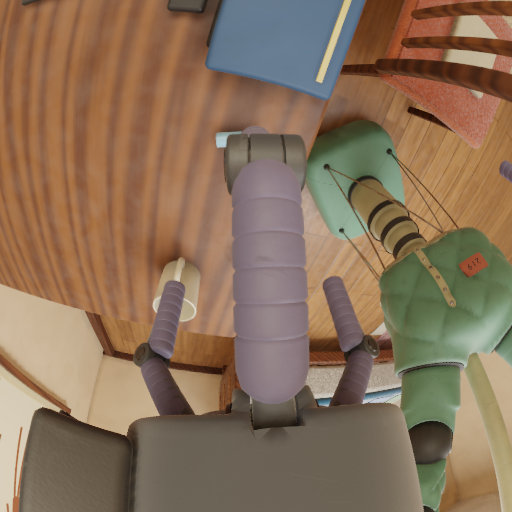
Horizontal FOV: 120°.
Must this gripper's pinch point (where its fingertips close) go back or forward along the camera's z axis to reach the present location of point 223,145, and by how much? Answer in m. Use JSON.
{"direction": "forward", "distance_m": 0.184}

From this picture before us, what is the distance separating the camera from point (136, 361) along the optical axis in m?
0.105

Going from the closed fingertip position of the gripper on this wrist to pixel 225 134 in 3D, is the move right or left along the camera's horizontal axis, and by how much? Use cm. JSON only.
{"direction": "left", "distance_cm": 4.1}

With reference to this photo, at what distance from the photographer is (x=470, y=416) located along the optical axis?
6.446 feet

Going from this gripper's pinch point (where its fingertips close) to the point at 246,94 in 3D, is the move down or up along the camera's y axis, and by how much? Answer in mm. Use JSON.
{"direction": "up", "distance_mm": 218}

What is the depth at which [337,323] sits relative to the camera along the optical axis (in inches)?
4.92

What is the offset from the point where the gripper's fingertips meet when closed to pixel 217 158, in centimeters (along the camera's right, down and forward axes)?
(-5.8, -14.4, 21.5)

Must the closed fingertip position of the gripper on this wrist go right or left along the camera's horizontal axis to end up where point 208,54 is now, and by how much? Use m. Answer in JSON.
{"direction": "left", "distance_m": 0.054}

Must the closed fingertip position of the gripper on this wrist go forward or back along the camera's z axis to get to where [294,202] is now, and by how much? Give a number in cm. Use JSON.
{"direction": "back", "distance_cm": 8.8}

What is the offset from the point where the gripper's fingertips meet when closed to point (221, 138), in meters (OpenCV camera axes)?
(-0.047, -0.158, 0.176)

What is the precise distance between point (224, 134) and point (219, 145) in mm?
17

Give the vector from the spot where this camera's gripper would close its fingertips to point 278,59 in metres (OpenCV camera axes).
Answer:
(0.027, -0.222, 0.084)

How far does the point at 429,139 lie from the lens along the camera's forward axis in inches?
38.44

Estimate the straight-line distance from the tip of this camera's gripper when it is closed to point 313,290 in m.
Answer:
1.659

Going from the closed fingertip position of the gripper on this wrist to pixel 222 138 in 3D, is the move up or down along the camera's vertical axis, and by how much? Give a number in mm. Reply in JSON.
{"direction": "up", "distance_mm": 158}

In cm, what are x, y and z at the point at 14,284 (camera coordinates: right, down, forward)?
(-78.6, 9.3, 50.9)

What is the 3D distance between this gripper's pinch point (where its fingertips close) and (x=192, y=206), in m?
0.300

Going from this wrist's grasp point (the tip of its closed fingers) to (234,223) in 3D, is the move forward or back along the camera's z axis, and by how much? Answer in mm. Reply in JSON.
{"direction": "back", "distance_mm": 87}
